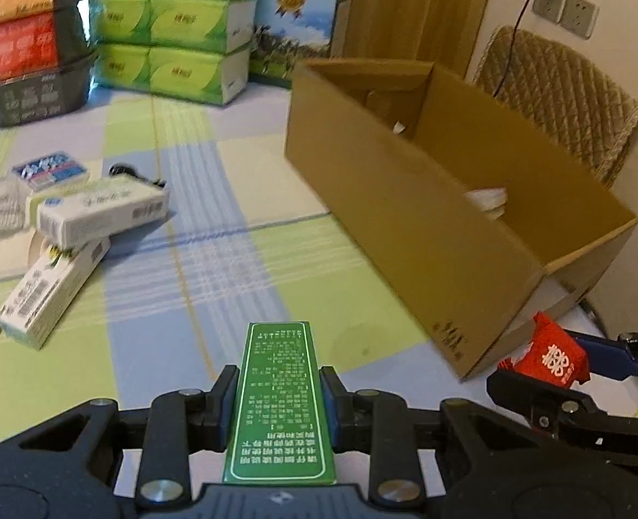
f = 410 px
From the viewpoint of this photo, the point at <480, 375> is 0.312 meters away.
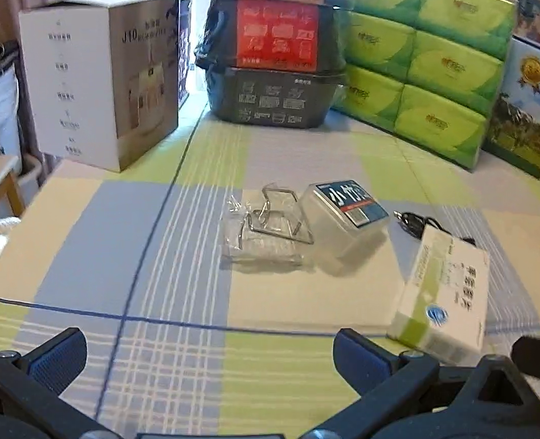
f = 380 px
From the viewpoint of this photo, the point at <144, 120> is 0.399 meters away.
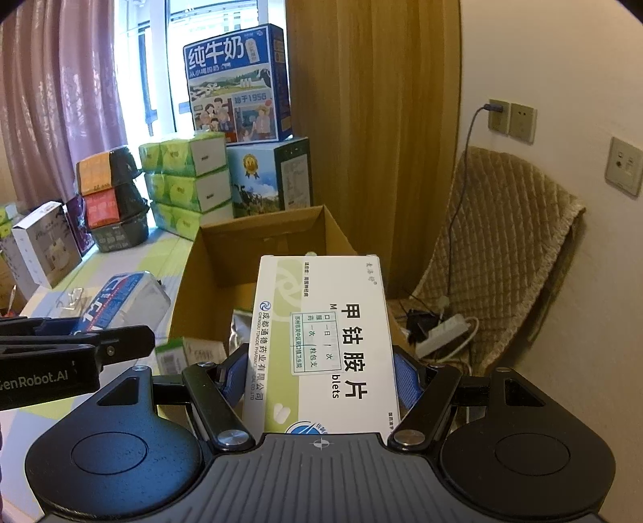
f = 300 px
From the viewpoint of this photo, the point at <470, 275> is 0.737 meters away.
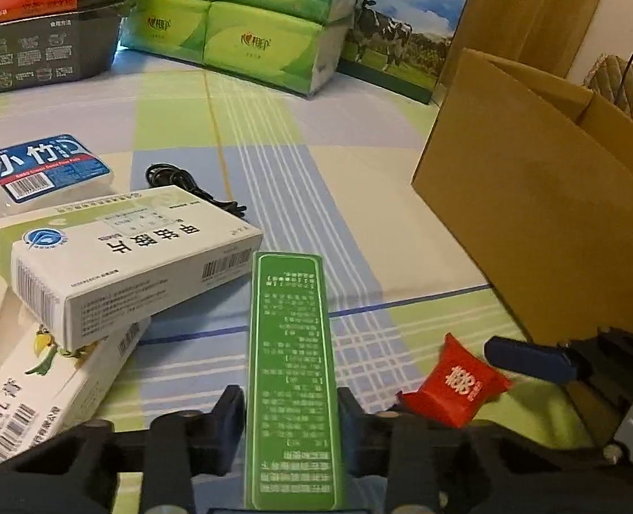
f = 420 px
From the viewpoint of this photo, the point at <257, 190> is 0.299 meters away.
